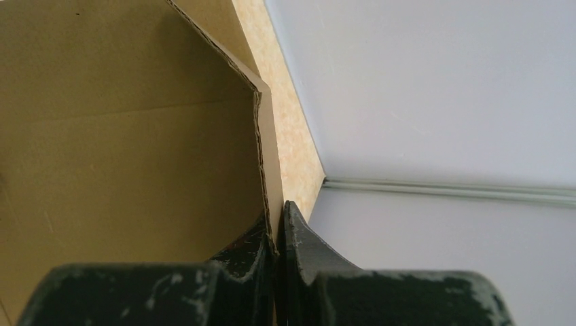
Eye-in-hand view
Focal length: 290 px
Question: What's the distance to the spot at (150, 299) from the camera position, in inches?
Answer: about 1.2 inches

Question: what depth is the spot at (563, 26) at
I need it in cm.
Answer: about 44.6 centimeters

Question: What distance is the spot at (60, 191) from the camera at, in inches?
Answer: about 7.9 inches

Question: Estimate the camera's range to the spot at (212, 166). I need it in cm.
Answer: about 18.6 centimeters

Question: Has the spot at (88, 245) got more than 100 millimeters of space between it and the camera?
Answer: yes

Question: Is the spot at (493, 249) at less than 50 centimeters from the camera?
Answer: no

